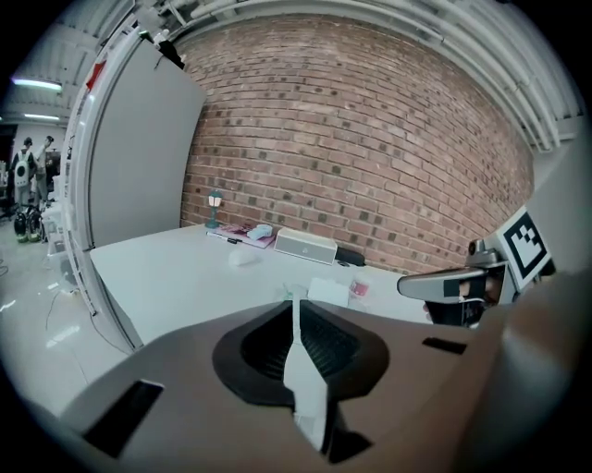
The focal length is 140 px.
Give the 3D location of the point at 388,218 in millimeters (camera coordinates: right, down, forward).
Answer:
(459, -79, 613)

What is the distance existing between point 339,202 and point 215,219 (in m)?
0.613

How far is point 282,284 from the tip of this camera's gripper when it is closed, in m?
0.258

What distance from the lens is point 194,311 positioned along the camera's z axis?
194 mm

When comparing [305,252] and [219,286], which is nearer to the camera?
[219,286]

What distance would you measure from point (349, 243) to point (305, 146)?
20.18 inches

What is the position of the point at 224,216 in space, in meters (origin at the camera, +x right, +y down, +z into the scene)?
(-0.383, -0.097, 0.709)

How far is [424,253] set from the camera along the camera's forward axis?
2.028 ft

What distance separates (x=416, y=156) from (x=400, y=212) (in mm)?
314

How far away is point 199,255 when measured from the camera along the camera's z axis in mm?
369

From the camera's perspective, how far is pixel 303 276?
0.415 metres

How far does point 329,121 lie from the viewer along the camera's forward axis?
55.4 cm

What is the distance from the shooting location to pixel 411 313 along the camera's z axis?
1.018 feet

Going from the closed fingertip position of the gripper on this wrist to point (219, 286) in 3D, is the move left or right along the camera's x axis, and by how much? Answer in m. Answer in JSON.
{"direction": "left", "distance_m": 0.174}

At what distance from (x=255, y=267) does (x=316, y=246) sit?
0.814ft

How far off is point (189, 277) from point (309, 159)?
0.642 m

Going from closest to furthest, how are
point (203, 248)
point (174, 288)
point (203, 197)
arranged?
point (174, 288) → point (203, 248) → point (203, 197)

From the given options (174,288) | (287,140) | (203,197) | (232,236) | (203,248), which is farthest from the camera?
(203,197)

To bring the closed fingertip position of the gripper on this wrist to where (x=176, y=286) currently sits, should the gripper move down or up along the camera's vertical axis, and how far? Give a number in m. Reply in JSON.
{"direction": "down", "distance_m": 0.055}

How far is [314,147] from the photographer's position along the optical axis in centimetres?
59.0

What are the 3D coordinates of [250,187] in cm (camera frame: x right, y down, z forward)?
(-22.4, -23.8, 66.2)

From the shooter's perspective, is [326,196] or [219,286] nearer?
[219,286]

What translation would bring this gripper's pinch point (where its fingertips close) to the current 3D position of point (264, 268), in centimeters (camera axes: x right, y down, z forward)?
(-10.0, 4.8, 29.5)

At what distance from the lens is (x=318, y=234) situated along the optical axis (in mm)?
670

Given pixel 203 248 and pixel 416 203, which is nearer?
pixel 203 248

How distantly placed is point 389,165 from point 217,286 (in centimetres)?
82.6

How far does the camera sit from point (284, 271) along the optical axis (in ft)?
1.378
